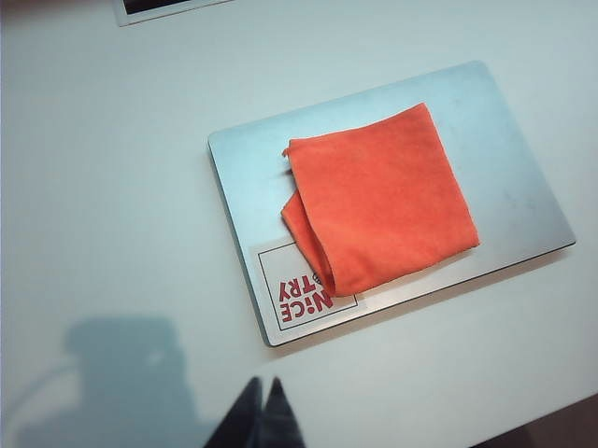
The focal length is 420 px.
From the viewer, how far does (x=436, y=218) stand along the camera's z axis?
0.413 meters

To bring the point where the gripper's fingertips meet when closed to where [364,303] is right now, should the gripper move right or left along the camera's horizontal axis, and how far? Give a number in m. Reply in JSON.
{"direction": "right", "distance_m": 0.064}

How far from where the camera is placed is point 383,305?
404 mm

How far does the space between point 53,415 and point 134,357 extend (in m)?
0.083

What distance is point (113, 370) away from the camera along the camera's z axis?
0.395 m

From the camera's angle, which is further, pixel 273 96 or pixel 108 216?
pixel 273 96

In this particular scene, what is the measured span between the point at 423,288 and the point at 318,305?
0.340 feet

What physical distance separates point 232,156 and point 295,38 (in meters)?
0.184

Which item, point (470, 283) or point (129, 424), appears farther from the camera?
point (470, 283)

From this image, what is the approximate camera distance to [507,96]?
50.3cm

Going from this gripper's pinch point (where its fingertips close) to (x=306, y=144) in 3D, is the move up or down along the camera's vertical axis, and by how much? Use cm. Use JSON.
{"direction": "up", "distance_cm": 11.9}

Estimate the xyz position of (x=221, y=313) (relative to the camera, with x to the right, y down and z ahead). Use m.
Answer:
(-0.083, 0.086, 0.415)

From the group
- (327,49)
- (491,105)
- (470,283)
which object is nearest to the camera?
(470,283)

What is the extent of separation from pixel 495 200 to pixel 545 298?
110 millimetres

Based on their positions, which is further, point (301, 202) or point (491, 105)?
point (491, 105)

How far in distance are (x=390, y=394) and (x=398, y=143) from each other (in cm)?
24.4

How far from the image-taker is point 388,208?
415 millimetres

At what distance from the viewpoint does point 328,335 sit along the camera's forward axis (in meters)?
0.411

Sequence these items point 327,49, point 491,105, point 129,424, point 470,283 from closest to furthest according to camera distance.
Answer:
point 129,424, point 470,283, point 491,105, point 327,49

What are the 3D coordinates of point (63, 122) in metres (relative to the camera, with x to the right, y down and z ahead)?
(-0.270, -0.114, 0.473)

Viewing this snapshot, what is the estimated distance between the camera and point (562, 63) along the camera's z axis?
20.50 inches

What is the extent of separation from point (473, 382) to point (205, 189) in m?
0.330

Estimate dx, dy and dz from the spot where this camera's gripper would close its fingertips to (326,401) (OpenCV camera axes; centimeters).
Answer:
(2.7, 12.5, 29.8)

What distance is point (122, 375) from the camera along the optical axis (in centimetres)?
39.4

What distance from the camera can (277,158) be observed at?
1.458ft

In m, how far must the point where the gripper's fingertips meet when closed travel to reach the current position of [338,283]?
0.291

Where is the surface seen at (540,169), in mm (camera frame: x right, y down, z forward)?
(249, -60, 455)
